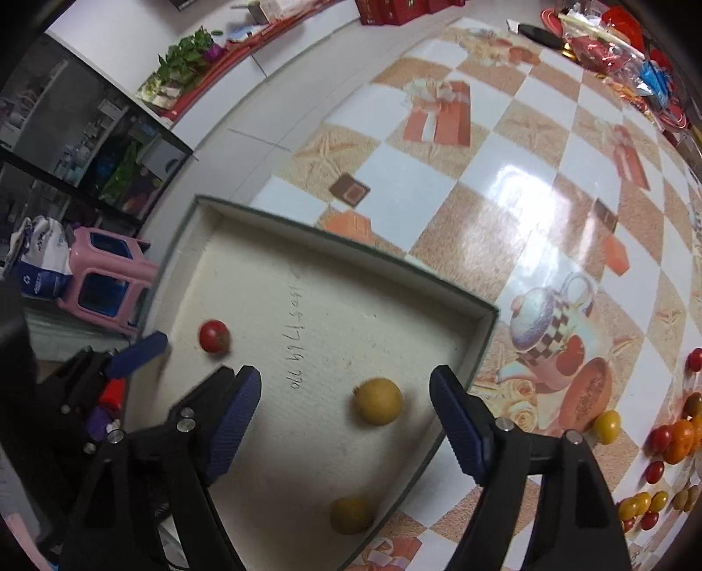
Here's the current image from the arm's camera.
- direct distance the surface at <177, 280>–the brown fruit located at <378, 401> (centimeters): 17.1
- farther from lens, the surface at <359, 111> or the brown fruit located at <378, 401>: surface at <359, 111>
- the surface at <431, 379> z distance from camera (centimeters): 11.1
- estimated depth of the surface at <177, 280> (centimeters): 18.3
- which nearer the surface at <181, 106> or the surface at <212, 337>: surface at <212, 337>
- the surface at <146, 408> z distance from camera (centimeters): 18.3
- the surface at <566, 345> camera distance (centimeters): 12.4
